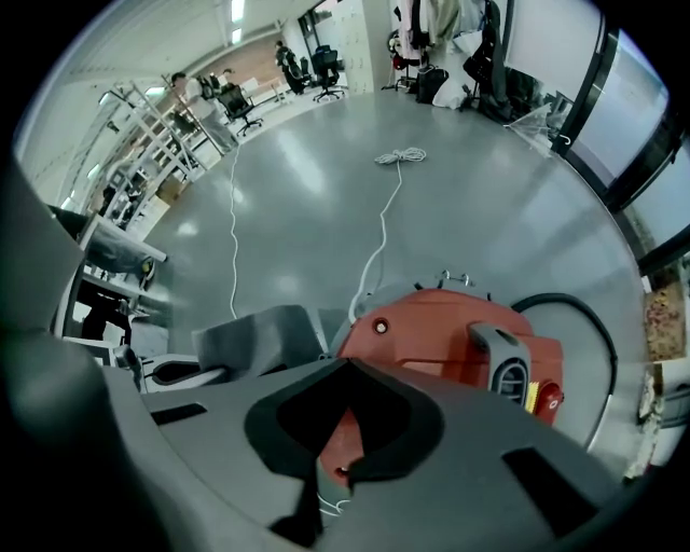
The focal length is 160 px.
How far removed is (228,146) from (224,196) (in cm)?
224.7

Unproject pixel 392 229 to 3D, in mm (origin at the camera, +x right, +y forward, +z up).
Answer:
(182, 630, 201)

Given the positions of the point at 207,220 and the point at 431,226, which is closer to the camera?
the point at 431,226

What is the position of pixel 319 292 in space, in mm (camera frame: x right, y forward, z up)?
(-104, 596, -51)

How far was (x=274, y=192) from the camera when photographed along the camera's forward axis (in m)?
0.880

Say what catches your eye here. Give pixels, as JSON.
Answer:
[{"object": "red vacuum cleaner", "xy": [454, 334]}, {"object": "black hose", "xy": [596, 319]}]

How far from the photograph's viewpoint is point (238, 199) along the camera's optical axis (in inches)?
37.69

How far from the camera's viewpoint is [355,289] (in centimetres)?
57.4

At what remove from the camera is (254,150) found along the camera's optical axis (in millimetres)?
1249

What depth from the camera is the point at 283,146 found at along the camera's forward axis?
1.131 meters

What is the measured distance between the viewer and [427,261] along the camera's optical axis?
55.7 centimetres

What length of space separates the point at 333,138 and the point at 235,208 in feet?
2.882

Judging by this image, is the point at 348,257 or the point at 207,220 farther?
the point at 207,220

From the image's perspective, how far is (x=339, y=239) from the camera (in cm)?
66.0

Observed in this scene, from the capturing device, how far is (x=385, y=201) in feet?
2.259

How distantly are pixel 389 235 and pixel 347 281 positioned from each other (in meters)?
0.249

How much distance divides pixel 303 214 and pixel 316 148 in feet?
2.205
